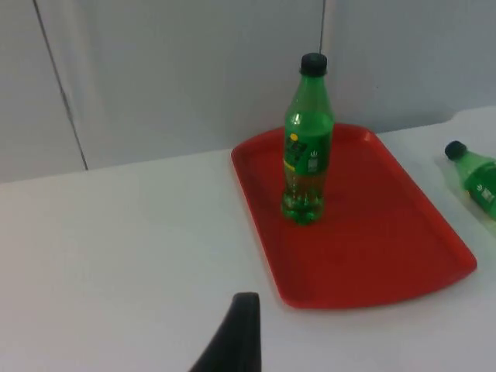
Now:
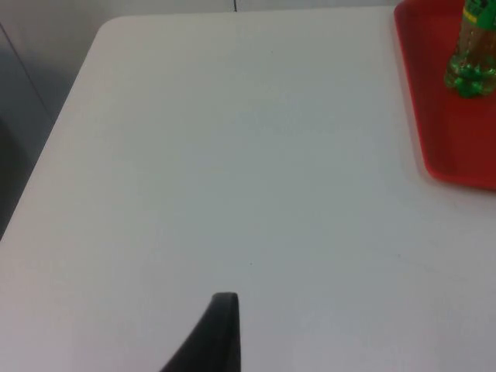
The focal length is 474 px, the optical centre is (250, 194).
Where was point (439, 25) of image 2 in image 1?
[269, 162]
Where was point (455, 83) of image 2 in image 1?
[291, 215]
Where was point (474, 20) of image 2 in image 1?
[293, 169]
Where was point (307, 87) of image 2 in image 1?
[167, 236]
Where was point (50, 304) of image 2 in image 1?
out of view
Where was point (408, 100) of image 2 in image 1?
[256, 235]
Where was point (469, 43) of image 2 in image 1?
[293, 184]
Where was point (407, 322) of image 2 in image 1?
out of view
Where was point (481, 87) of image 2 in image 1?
[313, 215]
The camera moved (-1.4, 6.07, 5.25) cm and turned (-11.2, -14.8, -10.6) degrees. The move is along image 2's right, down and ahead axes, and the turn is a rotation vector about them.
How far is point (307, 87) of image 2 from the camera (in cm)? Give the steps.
Match in image 1: (167, 236)
Lens distortion: small
With the camera's turn undone = (167, 236) rotated by (11.2, 14.8, 10.6) degrees = (292, 139)
Disparity in y = 139 - 87 = 52 px
Pixels from centre = 139 - 194 = -55 px
Depth = (focal length * move down - pixels from centre * move ahead) / disparity = (474 * 6.07 - (-55) * 5.25) / 52 = (2877.18 - (-288.75)) / 52 = 3165.93 / 52 = 60.9 cm
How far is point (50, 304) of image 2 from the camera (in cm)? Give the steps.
Match in image 1: out of view, so can't triangulate
Depth ≈ 44.0 cm
